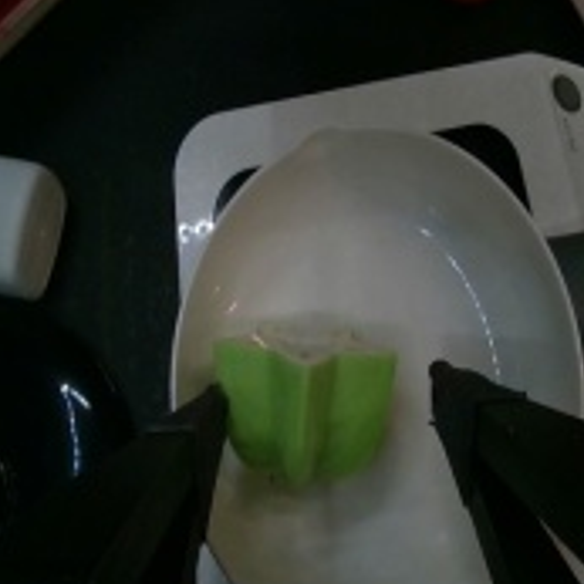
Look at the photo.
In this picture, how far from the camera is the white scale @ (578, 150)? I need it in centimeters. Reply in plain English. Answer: The white scale @ (578, 150) appears at a camera distance of 18.8 centimetres.
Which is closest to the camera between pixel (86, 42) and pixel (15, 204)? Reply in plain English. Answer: Out of pixel (86, 42) and pixel (15, 204), closest to the camera is pixel (15, 204).
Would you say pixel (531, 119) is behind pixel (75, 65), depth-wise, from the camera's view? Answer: No.
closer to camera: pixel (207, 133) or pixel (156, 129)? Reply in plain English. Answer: Of pixel (207, 133) and pixel (156, 129), nearest the camera position is pixel (207, 133).
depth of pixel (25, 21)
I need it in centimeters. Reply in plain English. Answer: Pixel (25, 21) appears at a camera distance of 24.3 centimetres.
